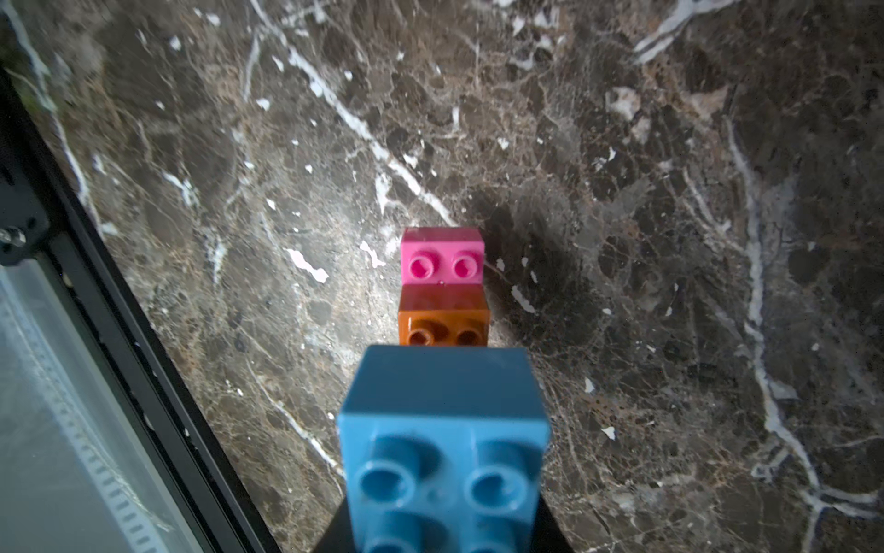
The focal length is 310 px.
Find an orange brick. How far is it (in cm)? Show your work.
Location: (443, 312)
Endpoints: (398, 315), (489, 315)
Size in the image = 489 − 398 = 91 px
True size ≈ 3.1 cm
Distance = focal length × true size / size in the image = 310 × 3.1 / 91 = 10.6 cm
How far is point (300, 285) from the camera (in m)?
0.20
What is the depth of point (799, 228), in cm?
14.5
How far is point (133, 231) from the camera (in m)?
0.22
